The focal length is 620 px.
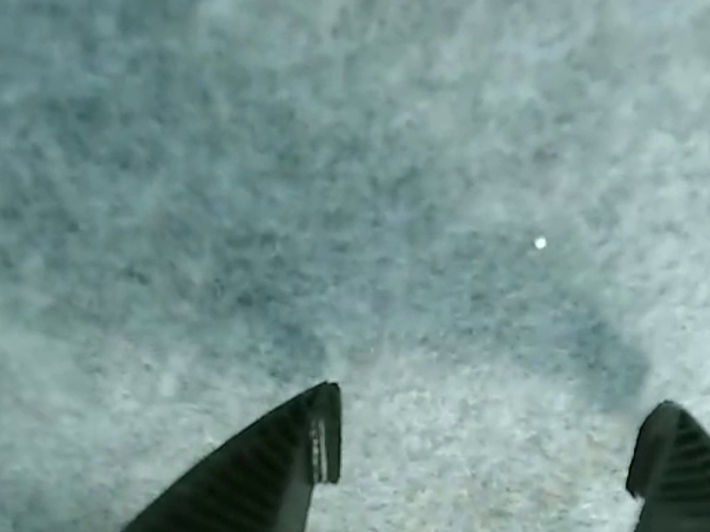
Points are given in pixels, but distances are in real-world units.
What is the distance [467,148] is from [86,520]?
0.122m

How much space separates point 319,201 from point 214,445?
0.061m

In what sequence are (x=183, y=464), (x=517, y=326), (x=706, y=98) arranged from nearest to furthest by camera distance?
(x=706, y=98)
(x=517, y=326)
(x=183, y=464)

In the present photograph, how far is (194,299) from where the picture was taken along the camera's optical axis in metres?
0.118

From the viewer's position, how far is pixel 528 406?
0.400 feet

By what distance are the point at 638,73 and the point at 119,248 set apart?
0.298 feet

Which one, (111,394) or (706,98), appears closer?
(706,98)

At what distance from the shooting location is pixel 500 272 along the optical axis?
0.110 m

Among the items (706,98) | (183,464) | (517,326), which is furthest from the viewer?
(183,464)

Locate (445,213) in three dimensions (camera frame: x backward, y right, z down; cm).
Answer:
(-10.6, 1.5, -0.9)

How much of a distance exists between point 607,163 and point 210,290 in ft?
0.238

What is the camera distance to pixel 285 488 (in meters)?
0.097

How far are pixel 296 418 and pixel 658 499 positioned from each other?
59 mm

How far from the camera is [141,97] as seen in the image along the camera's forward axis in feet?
0.333

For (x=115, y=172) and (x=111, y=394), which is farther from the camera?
(x=111, y=394)

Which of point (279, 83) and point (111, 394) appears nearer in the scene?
point (279, 83)

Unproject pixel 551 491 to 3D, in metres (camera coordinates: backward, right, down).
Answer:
(-0.130, 0.042, 0.048)

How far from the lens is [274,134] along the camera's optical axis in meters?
0.102

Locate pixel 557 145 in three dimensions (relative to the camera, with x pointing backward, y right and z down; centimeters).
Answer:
(-9.9, 3.2, -1.9)

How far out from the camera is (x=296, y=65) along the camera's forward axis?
9.7 centimetres

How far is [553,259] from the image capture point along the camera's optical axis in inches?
4.24

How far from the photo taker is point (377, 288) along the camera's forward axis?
11.3 centimetres
